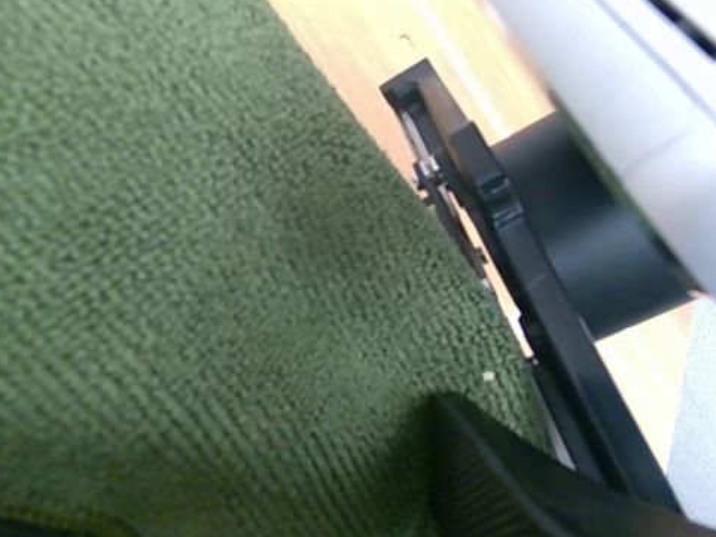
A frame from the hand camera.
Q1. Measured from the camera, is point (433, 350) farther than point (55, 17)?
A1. yes

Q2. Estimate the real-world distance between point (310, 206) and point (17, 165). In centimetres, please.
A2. 4.9

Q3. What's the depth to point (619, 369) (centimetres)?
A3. 35.0

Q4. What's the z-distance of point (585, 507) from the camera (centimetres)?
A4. 7.1

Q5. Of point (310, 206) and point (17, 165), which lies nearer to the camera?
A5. point (17, 165)

